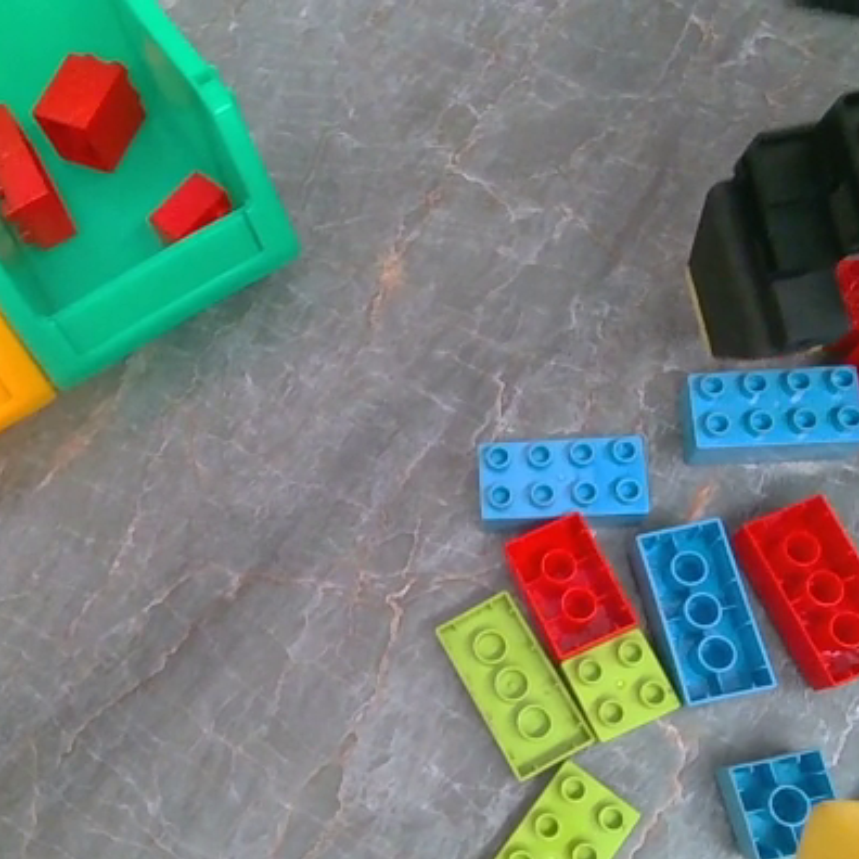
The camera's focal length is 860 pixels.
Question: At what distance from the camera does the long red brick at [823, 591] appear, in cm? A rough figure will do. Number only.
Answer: 31

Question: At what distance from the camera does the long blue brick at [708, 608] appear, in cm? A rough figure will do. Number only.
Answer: 31

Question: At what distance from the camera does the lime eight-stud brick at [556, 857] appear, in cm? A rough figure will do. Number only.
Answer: 30

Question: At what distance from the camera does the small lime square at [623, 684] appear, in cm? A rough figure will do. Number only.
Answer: 30

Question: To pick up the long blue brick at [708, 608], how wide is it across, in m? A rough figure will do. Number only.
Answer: 0.03

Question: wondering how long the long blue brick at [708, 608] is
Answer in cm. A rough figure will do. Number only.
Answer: 6

